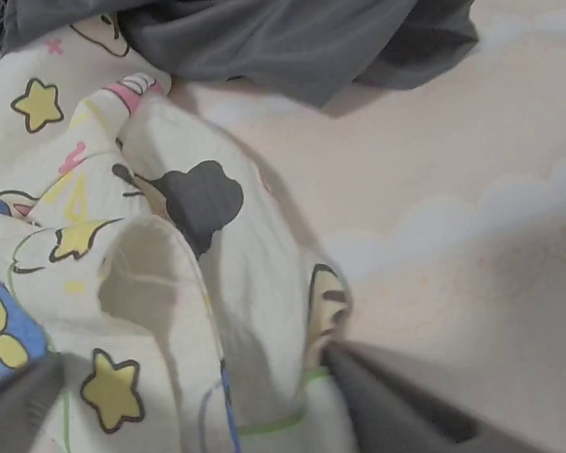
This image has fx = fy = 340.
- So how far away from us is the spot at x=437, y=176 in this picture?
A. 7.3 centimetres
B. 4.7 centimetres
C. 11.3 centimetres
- C
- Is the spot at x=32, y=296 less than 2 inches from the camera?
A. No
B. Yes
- A
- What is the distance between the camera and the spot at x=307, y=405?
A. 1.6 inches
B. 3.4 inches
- B
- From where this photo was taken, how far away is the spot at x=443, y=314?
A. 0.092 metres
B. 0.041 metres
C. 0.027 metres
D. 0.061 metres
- A
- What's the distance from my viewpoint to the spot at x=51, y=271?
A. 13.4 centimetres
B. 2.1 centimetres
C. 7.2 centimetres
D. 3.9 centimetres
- C
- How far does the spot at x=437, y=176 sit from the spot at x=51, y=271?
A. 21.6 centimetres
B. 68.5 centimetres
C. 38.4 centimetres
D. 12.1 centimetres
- D
